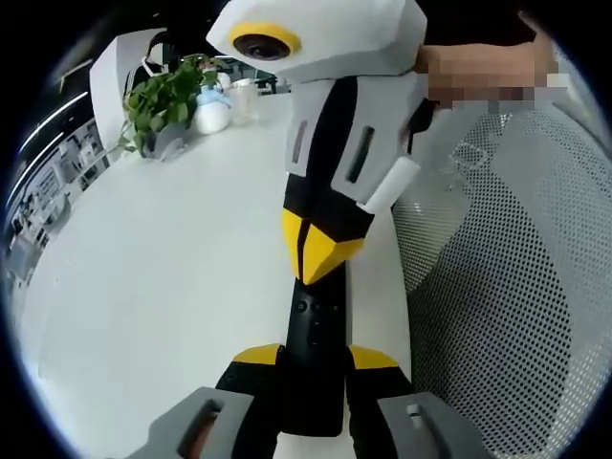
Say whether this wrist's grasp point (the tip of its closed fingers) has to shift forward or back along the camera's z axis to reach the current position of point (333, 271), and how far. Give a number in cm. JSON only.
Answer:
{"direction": "forward", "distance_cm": 2.9}

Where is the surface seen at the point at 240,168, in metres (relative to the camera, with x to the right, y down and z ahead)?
(-0.122, -0.123, 0.294)

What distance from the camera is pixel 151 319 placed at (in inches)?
5.05

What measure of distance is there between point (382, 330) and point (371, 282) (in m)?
0.04

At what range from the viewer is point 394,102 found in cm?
6.1

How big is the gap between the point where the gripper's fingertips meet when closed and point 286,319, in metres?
0.03

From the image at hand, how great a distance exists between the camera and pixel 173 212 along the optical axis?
225mm

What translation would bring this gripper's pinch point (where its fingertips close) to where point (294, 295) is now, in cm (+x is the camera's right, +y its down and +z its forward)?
(-1.3, -1.4, 1.6)

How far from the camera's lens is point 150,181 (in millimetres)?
300

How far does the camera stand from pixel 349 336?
0.423 feet

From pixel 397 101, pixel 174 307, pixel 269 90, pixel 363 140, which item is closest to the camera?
pixel 397 101

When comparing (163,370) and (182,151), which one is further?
(182,151)

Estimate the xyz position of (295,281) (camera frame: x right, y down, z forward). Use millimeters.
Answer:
(-16, 28, 151)

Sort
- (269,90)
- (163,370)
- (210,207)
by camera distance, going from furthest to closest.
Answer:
(269,90) > (210,207) > (163,370)

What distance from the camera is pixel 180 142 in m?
0.39

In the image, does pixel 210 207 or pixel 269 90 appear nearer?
pixel 210 207

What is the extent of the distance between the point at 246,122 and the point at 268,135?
0.513 feet

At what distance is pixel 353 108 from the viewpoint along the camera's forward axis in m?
0.09

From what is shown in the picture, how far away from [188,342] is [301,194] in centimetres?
14.0

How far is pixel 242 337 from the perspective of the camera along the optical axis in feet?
0.42

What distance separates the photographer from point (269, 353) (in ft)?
0.29

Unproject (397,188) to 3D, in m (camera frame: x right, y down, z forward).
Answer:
(0.035, -0.024, 0.080)

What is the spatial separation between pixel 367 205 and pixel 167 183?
14.44 inches

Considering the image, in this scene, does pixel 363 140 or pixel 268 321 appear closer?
pixel 363 140

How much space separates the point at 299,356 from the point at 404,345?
7.4 centimetres

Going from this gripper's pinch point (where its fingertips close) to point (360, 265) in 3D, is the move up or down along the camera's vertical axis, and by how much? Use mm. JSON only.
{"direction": "up", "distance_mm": 33}

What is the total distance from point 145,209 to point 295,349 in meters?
0.31
